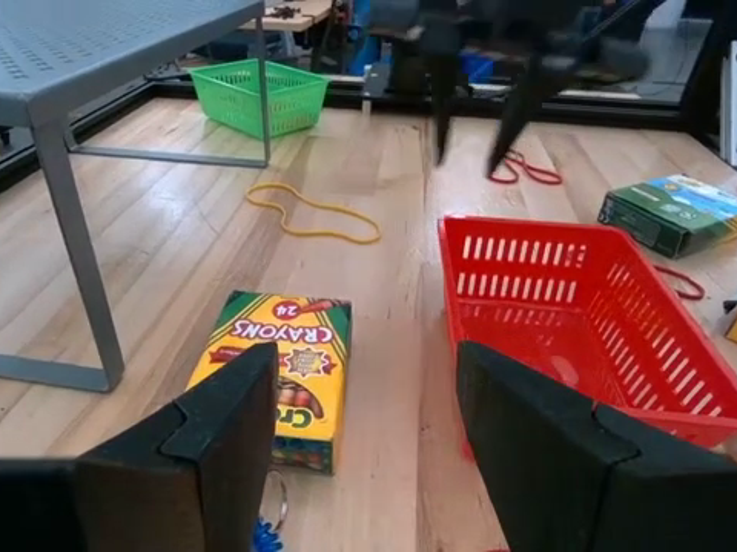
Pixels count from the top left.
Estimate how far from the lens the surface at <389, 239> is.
Its depth is about 40.4 centimeters.

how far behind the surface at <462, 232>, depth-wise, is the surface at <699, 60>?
31.9 centimeters.

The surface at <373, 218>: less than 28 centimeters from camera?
no

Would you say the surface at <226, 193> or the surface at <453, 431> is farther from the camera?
The surface at <226, 193> is deeper.

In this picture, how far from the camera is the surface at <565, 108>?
68.2 centimeters, roughly.

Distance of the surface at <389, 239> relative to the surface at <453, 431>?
18.7 centimeters

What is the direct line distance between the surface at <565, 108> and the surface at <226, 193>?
Around 47.5 centimeters, point to point.

